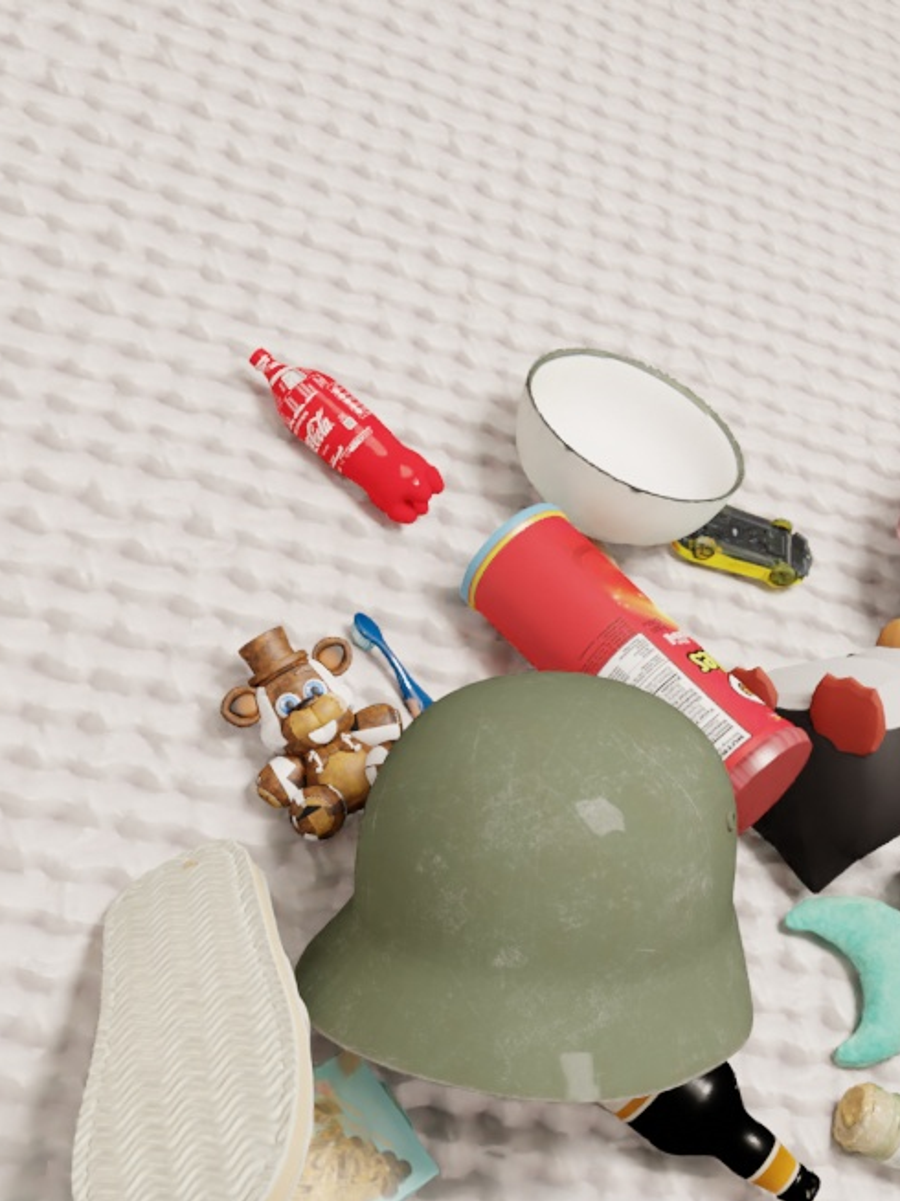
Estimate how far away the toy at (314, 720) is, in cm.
90.4
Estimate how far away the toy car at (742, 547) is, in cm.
114.7
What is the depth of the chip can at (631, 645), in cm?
98.2
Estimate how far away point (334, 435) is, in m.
1.010
